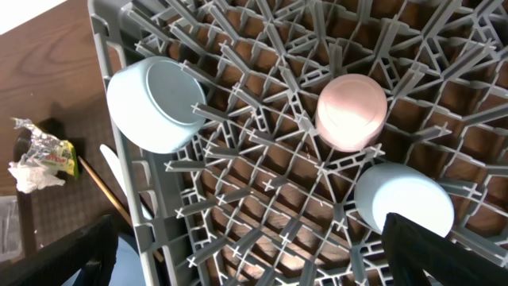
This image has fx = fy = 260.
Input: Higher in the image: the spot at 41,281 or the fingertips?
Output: The fingertips
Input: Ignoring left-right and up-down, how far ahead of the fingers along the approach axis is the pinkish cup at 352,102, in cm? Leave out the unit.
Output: 14.2
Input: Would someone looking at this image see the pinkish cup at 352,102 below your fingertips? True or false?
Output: False
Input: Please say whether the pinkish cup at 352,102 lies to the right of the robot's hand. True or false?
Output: True
